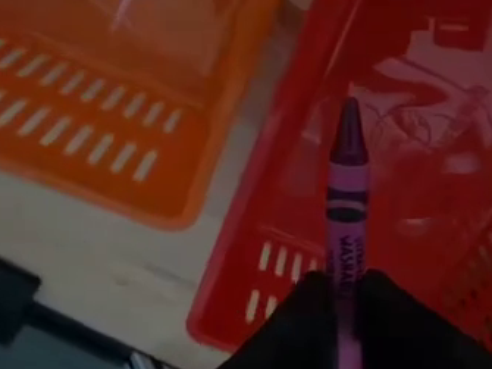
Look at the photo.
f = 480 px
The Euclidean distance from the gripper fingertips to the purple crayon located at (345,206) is 2.2 centimeters.
